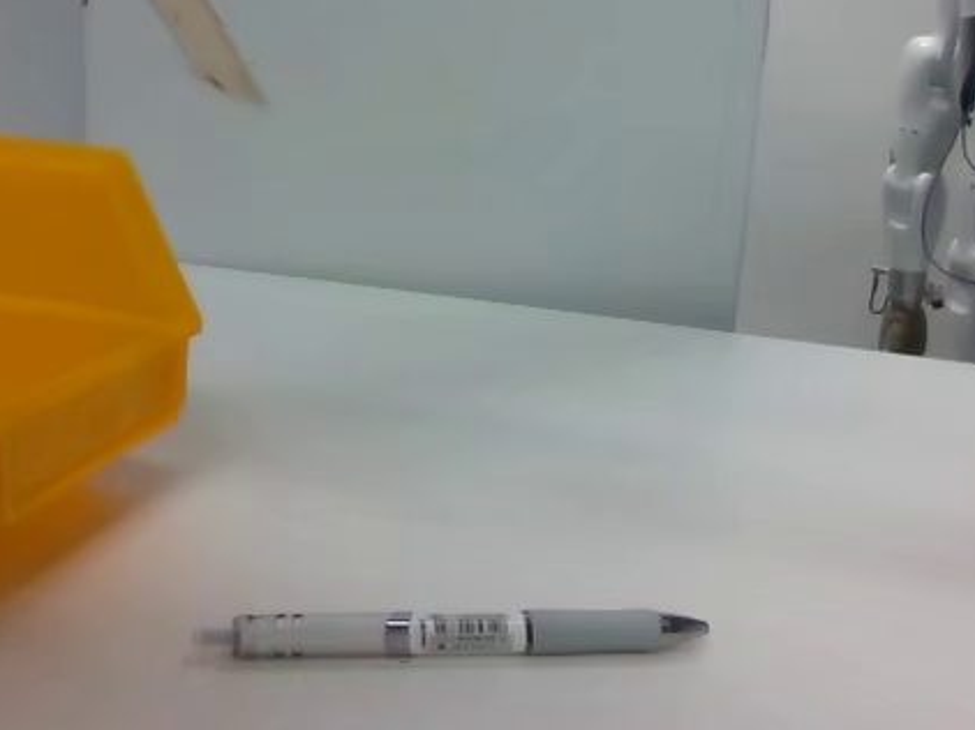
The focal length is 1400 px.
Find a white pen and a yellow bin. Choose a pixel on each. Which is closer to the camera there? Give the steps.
White pen: pixel (400, 636), depth ≈ 39.9 cm
Yellow bin: pixel (15, 266), depth ≈ 52.7 cm
Depths: 39.9 < 52.7
Closer to the camera: white pen
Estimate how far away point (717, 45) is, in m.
0.763
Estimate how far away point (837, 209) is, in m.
2.379
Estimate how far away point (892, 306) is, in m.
2.177
